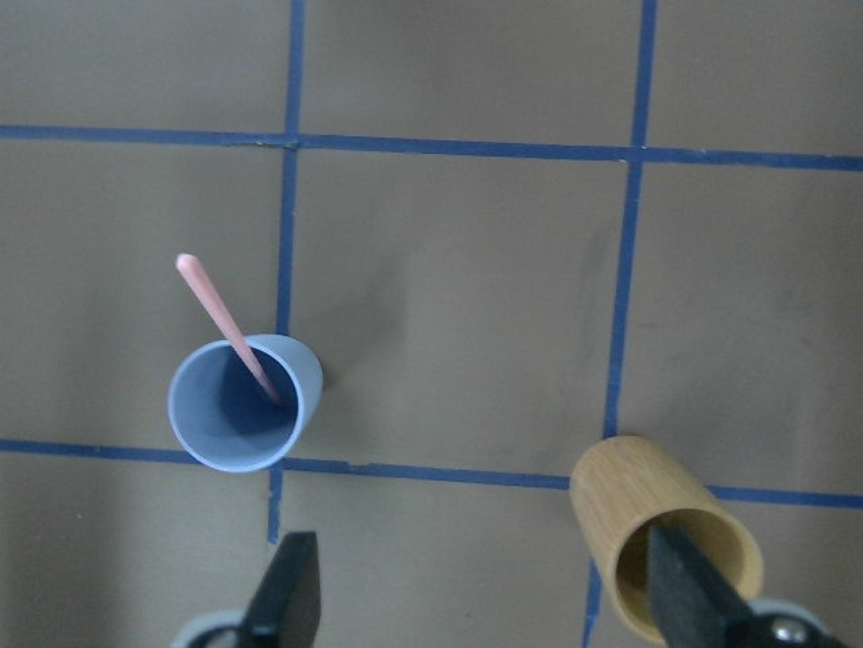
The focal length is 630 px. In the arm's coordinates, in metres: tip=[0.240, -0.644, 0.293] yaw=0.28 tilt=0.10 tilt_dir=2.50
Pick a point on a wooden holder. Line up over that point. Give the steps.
Wooden holder: at (627, 486)
Spot straight below the gripper: (476, 389)
Gap right in the picture ~ 0.086 m
Gap up in the picture ~ -0.047 m
Picture right, in the arm's axes = (cos(yaw), sin(yaw)) = (cos(0.28), sin(0.28)) = (0.961, 0.276)
Picture up, in the arm's axes = (-sin(yaw), cos(yaw)) = (-0.276, 0.961)
Move = gap right * picture right + gap up * picture up = 0.086 * (0.961, 0.276) + (-0.047) * (-0.276, 0.961) = (0.096, -0.021) m
Goal = tip + move = (0.240, -0.644) + (0.096, -0.021) = (0.336, -0.665) m
Length of the move = sqrt(0.096**2 + (-0.021)**2) = 0.098 m
Lined up already (within 0.02 m)? 0.098 >= 0.02, so no
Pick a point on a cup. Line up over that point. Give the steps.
Cup: at (225, 421)
Spot straight below the gripper: (476, 389)
Gap right in the picture ~ -0.166 m
Gap up in the picture ~ -0.012 m
Picture right, in the arm's axes = (cos(yaw), sin(yaw)) = (cos(0.28), sin(0.28)) = (0.961, 0.276)
Picture up, in the arm's axes = (-sin(yaw), cos(yaw)) = (-0.276, 0.961)
Move = gap right * picture right + gap up * picture up = -0.166 * (0.961, 0.276) + (-0.012) * (-0.276, 0.961) = (-0.156, -0.057) m
Goal = tip + move = (0.240, -0.644) + (-0.156, -0.057) = (0.084, -0.701) m
Length of the move = sqrt((-0.156)**2 + (-0.057)**2) = 0.166 m
Lined up already (within 0.02 m)? 0.166 >= 0.02, so no
